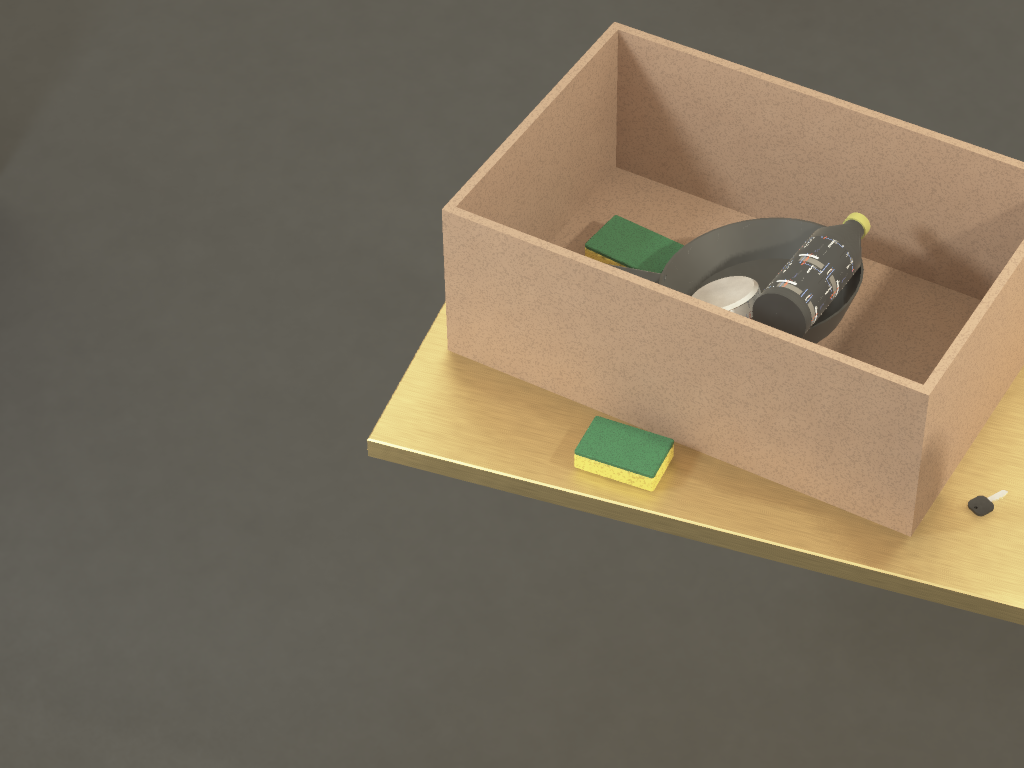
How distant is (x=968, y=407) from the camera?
3.09m

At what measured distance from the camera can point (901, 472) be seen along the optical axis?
301.0 cm

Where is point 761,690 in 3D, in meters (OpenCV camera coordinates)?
(0.335, 0.411, 3.730)

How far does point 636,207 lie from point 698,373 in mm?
438

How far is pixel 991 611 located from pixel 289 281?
1.62m

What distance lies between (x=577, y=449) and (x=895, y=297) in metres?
0.47

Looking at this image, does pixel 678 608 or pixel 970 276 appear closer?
pixel 970 276

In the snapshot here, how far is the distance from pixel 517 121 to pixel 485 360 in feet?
4.57

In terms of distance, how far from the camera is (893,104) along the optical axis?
4.61 meters

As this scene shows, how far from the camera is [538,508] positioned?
3.97 meters

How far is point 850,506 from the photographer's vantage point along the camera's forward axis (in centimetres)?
308.8

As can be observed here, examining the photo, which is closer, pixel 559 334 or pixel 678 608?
pixel 559 334

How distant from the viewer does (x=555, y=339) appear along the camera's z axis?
3174 millimetres

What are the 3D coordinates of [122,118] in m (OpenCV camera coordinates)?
(-0.647, -0.441, 4.616)

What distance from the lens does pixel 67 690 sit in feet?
12.29

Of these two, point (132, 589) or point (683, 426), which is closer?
point (683, 426)

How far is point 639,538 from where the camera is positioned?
3929mm
